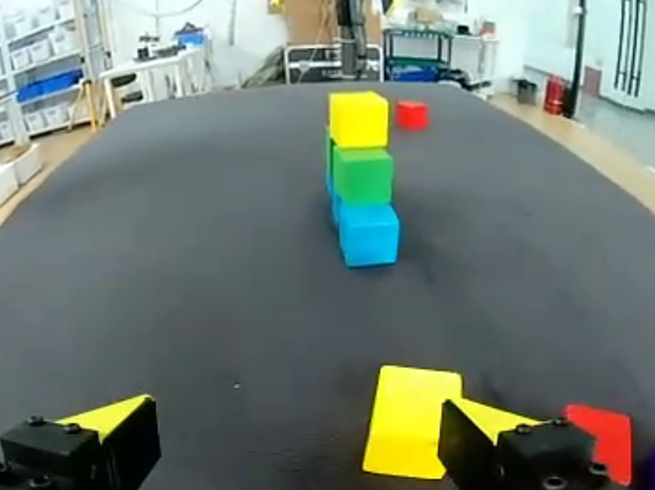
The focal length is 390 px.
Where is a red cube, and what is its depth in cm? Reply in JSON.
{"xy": [409, 112], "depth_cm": 45.2}
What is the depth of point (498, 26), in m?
3.875
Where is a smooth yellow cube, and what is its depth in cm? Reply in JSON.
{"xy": [409, 398], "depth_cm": 12.2}
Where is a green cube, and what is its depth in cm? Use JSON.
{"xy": [364, 171], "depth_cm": 22.2}
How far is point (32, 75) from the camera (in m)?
3.340
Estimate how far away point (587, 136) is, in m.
3.044
